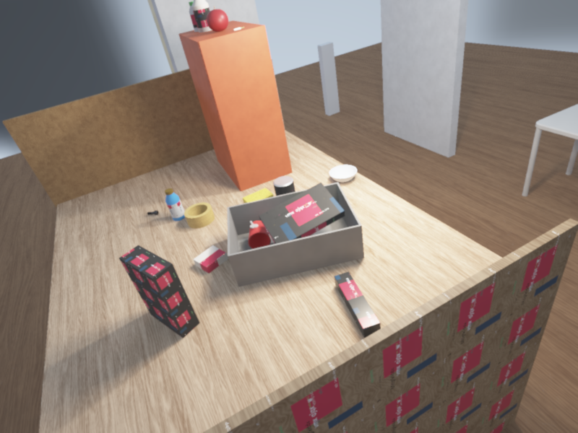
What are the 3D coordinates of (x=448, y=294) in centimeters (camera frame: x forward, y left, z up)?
(69.9, -29.8, -14.5)

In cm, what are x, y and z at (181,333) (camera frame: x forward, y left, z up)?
(96.1, 27.6, -30.0)

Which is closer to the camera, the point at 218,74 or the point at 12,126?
the point at 218,74

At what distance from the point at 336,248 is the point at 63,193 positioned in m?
1.394

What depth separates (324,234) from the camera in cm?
103.5

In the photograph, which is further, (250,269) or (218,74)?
(218,74)

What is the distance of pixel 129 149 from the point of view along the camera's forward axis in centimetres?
180.3

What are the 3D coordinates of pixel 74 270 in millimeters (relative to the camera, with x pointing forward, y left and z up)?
(1304, 751, -188)

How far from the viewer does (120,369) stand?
3.034ft

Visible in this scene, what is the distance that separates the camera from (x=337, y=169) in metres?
1.526

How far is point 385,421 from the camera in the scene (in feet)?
2.605

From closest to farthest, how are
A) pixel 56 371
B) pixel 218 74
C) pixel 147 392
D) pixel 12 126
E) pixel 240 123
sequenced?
pixel 147 392 → pixel 56 371 → pixel 218 74 → pixel 240 123 → pixel 12 126

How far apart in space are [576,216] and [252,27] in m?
1.947

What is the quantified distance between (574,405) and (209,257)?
1.325 metres

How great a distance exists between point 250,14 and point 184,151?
0.966 meters

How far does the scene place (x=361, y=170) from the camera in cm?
283.7

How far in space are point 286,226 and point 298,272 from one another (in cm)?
14.0

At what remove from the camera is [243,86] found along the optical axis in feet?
4.473

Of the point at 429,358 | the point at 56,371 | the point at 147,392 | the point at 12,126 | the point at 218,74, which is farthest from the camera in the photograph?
the point at 12,126

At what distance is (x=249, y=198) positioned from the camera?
1.425 m

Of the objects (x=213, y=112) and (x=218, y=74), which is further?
(x=213, y=112)

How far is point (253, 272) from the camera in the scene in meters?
1.071

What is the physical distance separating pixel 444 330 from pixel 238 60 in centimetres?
108.2
